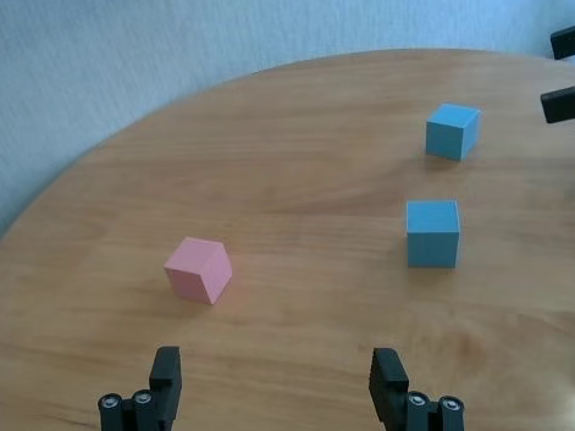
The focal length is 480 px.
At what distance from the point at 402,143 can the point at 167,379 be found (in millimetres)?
331

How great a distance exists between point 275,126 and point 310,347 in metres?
0.273

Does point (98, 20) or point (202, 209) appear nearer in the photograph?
point (202, 209)

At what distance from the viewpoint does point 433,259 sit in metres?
0.311

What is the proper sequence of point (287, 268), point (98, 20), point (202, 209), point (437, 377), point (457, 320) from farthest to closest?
1. point (98, 20)
2. point (202, 209)
3. point (287, 268)
4. point (457, 320)
5. point (437, 377)

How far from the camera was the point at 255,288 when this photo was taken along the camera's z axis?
32.1 centimetres

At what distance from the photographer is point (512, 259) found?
30.8cm

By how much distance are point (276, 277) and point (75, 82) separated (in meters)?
0.328

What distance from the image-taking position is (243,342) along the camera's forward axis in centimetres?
28.7

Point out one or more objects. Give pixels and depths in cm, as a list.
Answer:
- pink block (199, 270): 29.9 cm

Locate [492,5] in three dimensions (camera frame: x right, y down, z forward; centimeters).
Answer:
(46.1, -47.3, 114.6)

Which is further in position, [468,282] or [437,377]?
[468,282]

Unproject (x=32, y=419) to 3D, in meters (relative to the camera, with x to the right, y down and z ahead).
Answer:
(-0.150, 0.120, 0.263)

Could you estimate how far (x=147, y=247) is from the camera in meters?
0.374

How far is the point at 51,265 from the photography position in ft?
1.230

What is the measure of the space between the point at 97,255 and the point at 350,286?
206 mm

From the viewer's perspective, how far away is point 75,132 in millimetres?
508

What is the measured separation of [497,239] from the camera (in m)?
0.323
